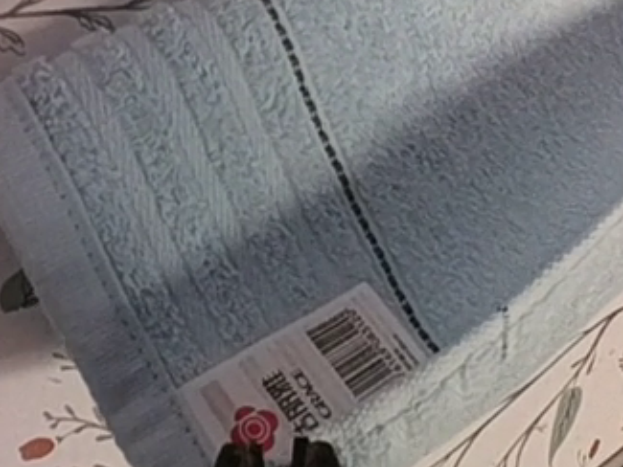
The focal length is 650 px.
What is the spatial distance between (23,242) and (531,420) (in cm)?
18.5

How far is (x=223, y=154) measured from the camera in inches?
5.57

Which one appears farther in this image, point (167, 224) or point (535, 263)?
point (535, 263)

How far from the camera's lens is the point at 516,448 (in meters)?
0.23

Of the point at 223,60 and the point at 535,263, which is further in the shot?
the point at 535,263

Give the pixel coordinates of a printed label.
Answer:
[319, 378]

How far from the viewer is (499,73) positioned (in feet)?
0.57

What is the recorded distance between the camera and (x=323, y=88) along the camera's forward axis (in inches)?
5.97

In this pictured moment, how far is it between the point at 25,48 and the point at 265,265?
72 millimetres

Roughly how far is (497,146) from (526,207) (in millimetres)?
18

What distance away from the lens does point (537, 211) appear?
0.17m

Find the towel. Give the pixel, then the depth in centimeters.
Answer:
(472, 110), 16.9 centimeters

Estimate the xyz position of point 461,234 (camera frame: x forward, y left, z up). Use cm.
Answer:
(15.9, -3.7, -0.1)

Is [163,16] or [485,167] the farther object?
[485,167]

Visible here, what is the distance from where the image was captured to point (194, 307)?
0.14 metres

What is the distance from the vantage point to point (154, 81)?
0.13 meters

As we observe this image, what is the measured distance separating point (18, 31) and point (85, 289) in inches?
2.30

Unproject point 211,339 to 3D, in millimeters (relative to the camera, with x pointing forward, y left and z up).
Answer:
(135, 21, -23)

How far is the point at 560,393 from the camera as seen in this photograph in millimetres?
233
